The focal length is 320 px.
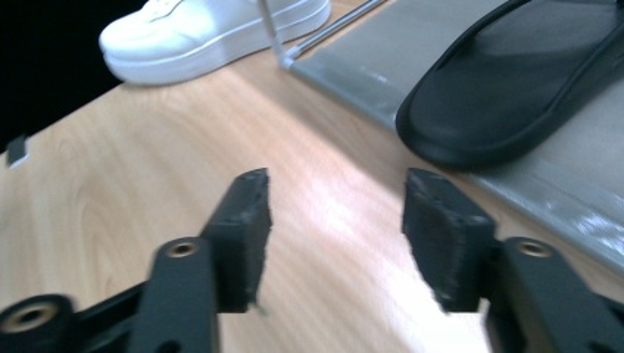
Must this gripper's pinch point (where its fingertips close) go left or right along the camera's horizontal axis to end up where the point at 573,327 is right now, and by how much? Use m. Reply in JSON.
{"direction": "right", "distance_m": 0.032}

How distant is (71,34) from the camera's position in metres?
0.388

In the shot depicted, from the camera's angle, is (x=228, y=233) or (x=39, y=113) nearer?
(x=228, y=233)

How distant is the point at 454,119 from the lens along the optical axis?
203 mm

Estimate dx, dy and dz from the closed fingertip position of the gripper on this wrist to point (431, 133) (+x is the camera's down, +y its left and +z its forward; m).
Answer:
(-0.034, -0.067, 0.088)

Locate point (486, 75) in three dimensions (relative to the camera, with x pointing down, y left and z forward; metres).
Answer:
(-0.070, -0.122, 0.222)

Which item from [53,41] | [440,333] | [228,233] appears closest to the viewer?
[228,233]

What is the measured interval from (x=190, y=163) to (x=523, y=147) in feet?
0.831

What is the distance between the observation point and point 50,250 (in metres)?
0.264

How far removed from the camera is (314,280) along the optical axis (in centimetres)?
19.9

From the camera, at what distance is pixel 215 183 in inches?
10.50

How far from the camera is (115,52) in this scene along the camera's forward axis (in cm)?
35.8

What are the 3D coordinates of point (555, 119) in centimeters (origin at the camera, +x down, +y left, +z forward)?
(-3.4, -14.7, 19.1)

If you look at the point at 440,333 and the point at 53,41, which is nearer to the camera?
the point at 440,333

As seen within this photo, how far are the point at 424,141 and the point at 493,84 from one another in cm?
6.7

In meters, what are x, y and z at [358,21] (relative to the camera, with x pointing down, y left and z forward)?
(-0.175, -0.053, 0.360)

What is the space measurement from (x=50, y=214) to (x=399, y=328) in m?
0.313

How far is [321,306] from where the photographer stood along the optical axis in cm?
18.9

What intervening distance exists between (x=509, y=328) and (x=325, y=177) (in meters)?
0.185

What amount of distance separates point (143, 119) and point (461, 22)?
0.345m

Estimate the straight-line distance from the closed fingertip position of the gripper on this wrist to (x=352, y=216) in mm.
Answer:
111

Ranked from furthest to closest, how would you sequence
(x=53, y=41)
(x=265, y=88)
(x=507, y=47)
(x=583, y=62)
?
(x=53, y=41) > (x=265, y=88) > (x=507, y=47) > (x=583, y=62)

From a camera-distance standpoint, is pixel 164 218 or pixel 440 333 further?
pixel 164 218

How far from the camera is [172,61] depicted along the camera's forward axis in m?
0.356

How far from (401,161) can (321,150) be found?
6.4 cm

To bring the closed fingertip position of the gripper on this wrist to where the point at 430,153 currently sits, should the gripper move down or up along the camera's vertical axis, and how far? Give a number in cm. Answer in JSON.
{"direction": "up", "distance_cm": 2.0}

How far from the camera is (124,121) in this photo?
354mm
